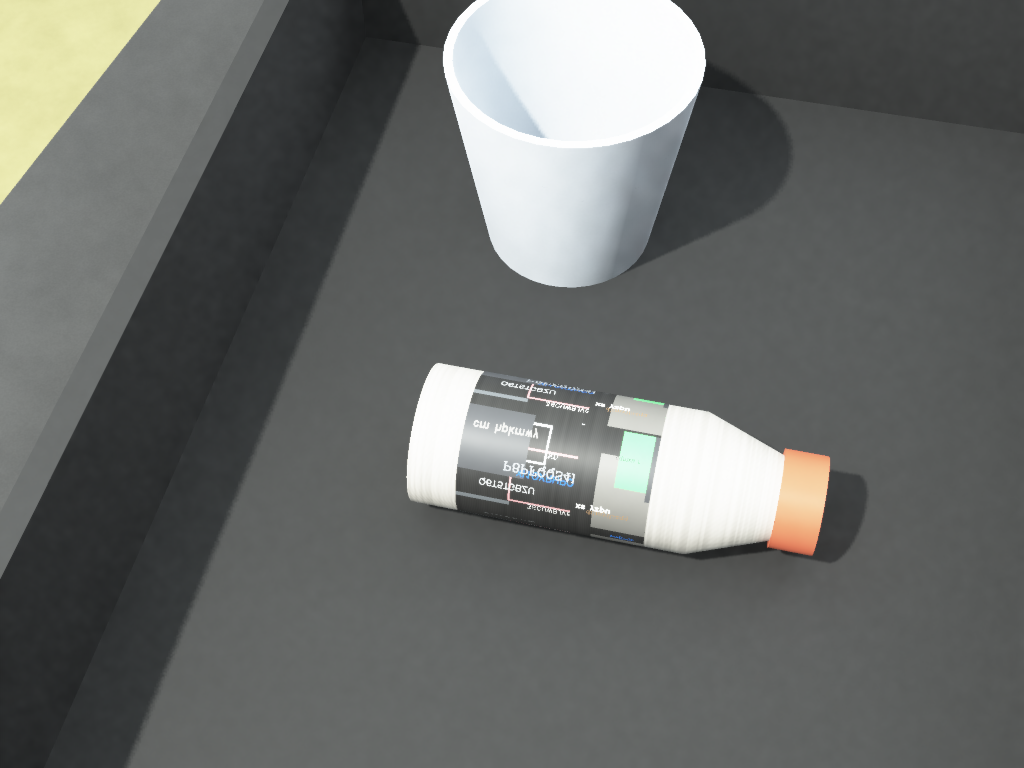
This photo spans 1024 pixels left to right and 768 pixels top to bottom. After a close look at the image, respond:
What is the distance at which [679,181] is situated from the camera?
0.536 meters

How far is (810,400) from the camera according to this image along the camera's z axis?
1.561ft

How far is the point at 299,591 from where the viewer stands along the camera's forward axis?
43.6 centimetres

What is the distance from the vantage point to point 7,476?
1.529ft

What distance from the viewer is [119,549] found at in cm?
43.0

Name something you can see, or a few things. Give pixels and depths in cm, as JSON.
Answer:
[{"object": "bottle", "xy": [607, 466], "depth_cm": 41.4}]

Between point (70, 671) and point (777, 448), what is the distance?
22.8cm

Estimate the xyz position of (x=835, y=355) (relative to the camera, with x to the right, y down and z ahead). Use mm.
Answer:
(110, -10, 487)

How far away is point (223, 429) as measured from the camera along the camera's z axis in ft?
1.549

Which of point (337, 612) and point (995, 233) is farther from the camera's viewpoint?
point (995, 233)

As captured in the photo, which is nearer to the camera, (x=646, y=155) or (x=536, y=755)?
(x=536, y=755)

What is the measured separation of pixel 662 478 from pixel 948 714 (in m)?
0.106

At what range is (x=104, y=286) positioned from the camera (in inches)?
20.20

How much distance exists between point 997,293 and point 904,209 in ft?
0.157

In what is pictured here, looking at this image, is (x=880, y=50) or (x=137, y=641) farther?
(x=880, y=50)

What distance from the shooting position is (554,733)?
16.08 inches

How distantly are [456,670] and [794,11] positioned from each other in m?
0.274

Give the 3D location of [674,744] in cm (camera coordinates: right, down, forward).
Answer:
(4.6, 10.2, 40.6)
